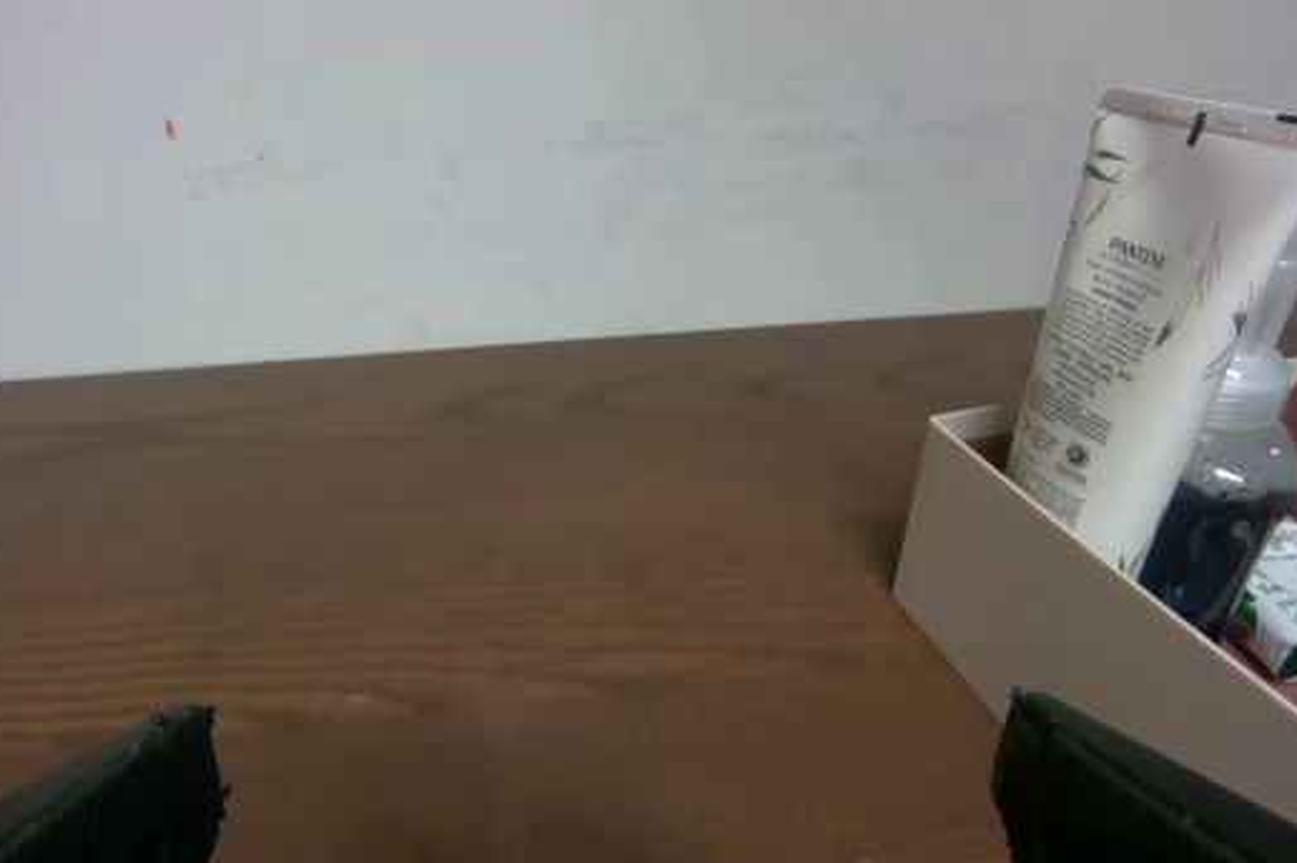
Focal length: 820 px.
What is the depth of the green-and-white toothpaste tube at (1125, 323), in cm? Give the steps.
Physical size ~ 12.5 cm
Opposite edges: (1042, 504), (1226, 106)
Apparent size = sqrt((1226 - 1042)**2 + (504 - 106)**2) = 438 px
Depth = focal length * physical size / apparent size = 820 * 12.5 / 438 = 23.4 cm
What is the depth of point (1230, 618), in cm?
29.6
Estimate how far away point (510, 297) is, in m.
0.602
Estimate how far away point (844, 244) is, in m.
0.609
